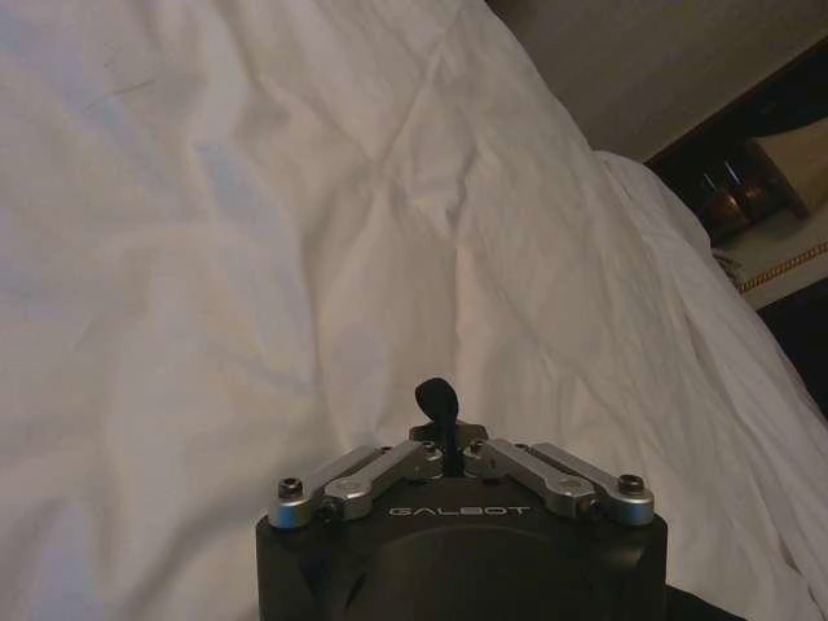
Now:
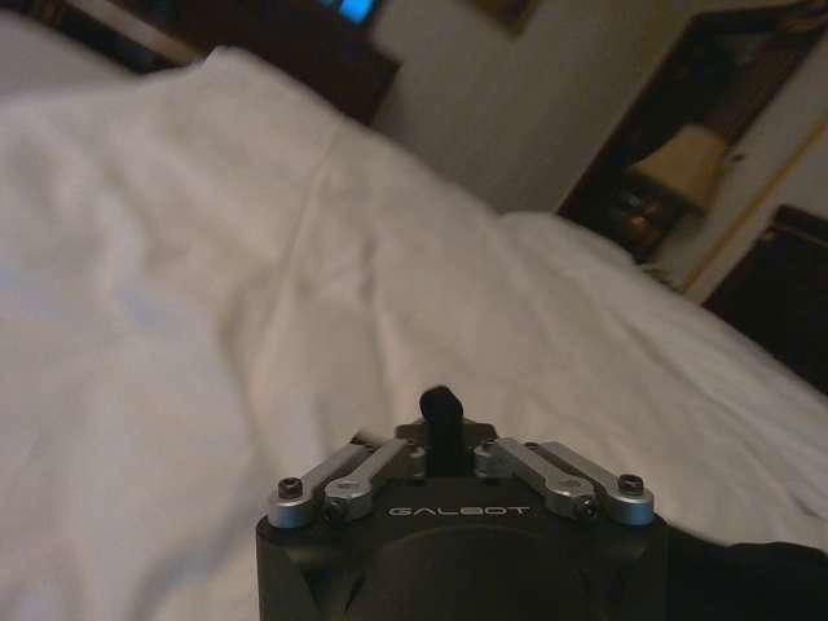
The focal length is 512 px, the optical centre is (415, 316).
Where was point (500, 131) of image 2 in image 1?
[624, 50]
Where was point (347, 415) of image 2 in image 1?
[412, 369]
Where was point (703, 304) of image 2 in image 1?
[758, 310]
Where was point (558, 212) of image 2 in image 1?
[647, 165]
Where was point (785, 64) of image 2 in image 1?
out of view
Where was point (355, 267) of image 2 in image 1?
[451, 182]
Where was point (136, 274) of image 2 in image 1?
[229, 136]
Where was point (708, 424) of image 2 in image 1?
[729, 447]
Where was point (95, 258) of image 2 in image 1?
[188, 101]
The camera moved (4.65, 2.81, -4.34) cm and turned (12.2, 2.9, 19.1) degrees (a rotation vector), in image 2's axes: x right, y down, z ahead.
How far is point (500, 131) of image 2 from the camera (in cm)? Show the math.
Match in image 1: (624, 50)
Lens distortion: small
With the camera's turn undone = (624, 50) rotated by (-12.2, -2.9, -19.1) degrees = (507, 135)
Shift in x = 507 - 500 = 7 px, too small to triangulate
Depth by eye ≈ 353.0 cm
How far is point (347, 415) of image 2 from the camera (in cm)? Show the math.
Match in image 1: (412, 369)
Lens distortion: small
With the camera's turn undone = (412, 369) rotated by (-12.2, -2.9, -19.1) degrees = (423, 484)
Shift in x = 423 - 347 = 76 px
Pixels from centre = 423 - 415 = 8 px
Depth = (focal length * move right - pixels from centre * move ahead) / shift = (512 * 4.65 - 8 * (-4.34)) / 76 = (2380.8 - (-34.72)) / 76 = 2415.52 / 76 = 31.8 cm
